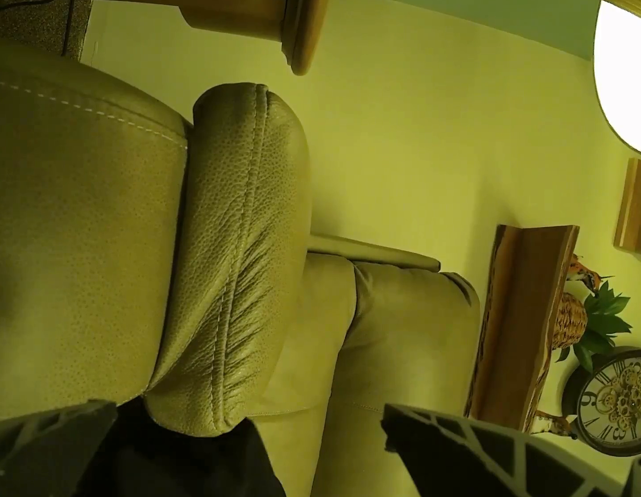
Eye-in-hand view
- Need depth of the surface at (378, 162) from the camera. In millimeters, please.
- 1311 millimeters
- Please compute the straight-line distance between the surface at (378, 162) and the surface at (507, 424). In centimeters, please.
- 81.2 centimeters
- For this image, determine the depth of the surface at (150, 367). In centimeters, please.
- 19.1 centimeters
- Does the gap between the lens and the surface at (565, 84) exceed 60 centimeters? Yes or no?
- Yes
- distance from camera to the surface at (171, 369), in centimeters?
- 19.9 centimeters
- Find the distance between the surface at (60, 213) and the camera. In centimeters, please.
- 13.2 centimeters
